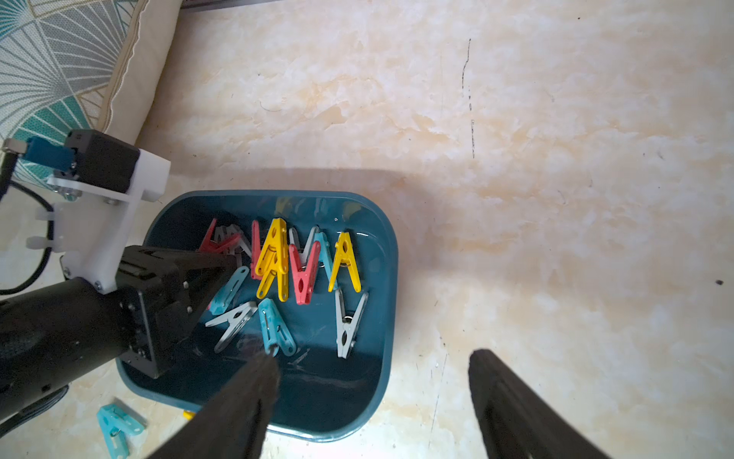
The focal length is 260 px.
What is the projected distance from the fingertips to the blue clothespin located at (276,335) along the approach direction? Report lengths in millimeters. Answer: 110
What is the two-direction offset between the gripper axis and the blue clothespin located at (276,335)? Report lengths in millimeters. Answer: left: 87 and down: 105
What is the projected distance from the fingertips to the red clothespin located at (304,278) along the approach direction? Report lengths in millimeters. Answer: 131
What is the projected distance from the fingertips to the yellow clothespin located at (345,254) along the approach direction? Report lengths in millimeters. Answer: 149
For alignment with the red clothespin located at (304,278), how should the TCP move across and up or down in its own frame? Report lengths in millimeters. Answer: left: 61 and down: 59
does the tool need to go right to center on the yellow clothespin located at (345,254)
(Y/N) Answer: N
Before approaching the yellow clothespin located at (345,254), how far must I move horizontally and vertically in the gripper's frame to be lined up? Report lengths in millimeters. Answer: left: 23 and down: 45
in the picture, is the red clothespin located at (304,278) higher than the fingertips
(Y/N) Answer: Y
